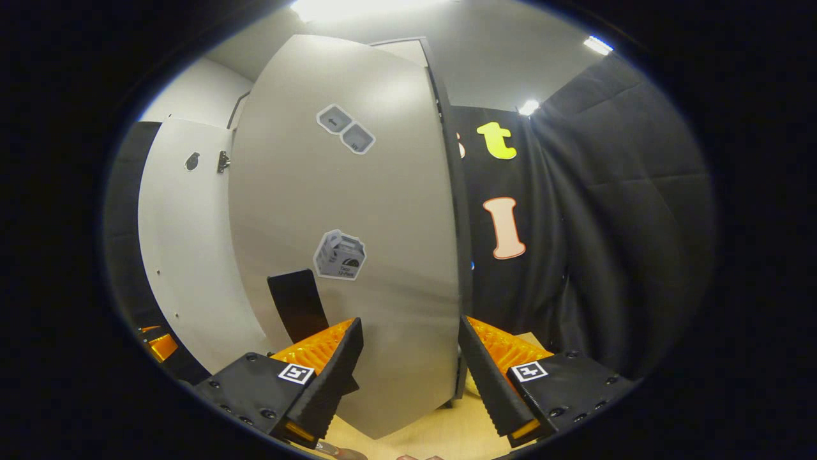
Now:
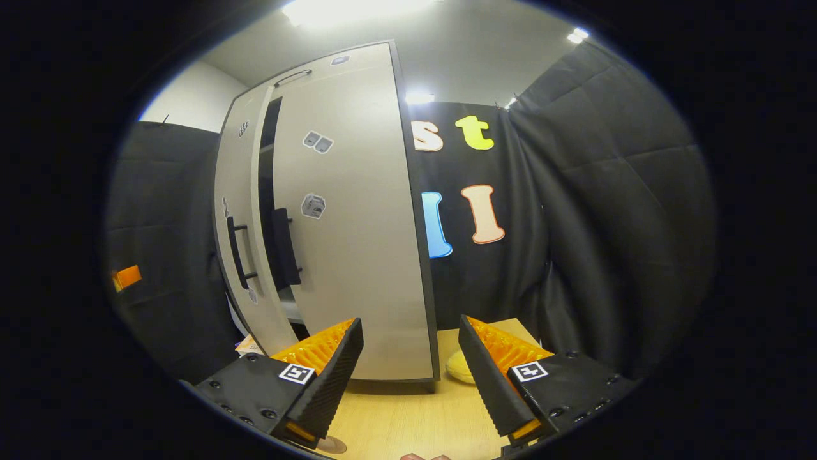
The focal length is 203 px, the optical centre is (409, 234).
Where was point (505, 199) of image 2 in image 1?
[526, 212]
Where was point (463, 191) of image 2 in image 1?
[486, 204]
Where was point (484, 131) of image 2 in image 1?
[506, 140]
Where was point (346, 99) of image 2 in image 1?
[377, 98]
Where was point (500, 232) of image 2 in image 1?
[521, 248]
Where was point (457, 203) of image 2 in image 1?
[479, 217]
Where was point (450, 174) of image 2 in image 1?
[473, 184]
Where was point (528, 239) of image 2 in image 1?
[547, 255]
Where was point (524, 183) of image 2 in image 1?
[546, 196]
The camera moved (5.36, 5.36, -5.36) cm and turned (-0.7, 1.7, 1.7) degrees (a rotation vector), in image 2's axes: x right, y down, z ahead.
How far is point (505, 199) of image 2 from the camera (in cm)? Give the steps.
Match in image 1: (526, 212)
Lens distortion: too large to triangulate
Depth ≈ 91.7 cm
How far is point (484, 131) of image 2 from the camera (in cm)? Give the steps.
Match in image 1: (506, 140)
Lens distortion: too large to triangulate
Depth ≈ 94.6 cm
